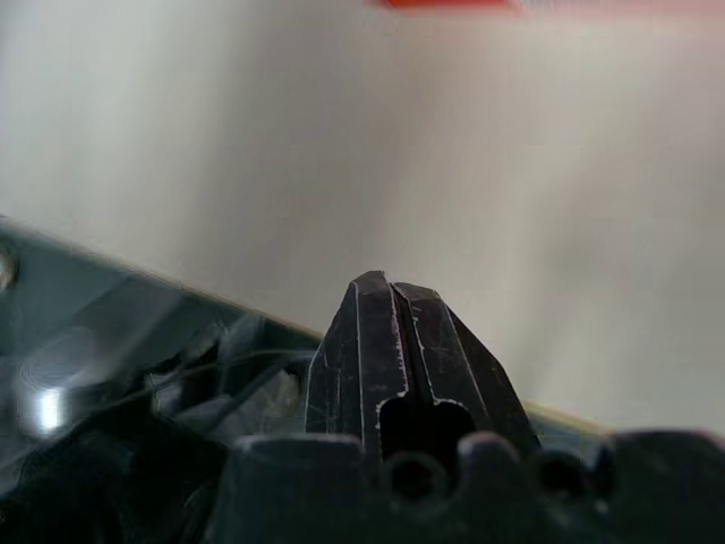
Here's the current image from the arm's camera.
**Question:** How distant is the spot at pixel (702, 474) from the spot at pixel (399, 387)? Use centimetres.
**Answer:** 3.6 centimetres

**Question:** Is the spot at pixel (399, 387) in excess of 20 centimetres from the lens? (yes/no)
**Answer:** no

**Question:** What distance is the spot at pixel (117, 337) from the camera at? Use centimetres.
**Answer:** 42.4 centimetres

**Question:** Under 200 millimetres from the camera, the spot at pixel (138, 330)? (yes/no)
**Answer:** no

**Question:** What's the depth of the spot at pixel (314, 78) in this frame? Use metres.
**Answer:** 0.173 metres

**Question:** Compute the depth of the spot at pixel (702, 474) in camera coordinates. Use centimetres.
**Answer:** 5.0 centimetres

